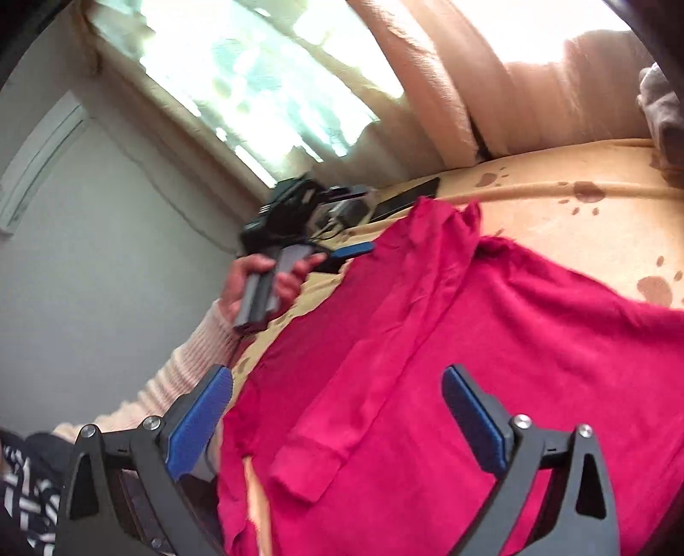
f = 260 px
1. Between the spot at pixel 481,202 and the spot at pixel 449,483, which is at greater depth?
the spot at pixel 481,202
2. In this image, which is closer: the spot at pixel 426,188 or the spot at pixel 265,434?
the spot at pixel 265,434
3. How far from the camera would you say the spot at pixel 477,205 is?
274 mm
